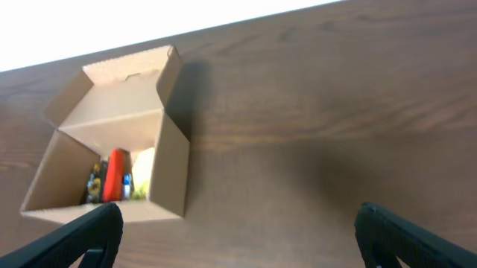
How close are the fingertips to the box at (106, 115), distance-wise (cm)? 35.3
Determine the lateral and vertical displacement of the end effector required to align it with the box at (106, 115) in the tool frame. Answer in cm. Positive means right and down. (-20.5, 6.1)
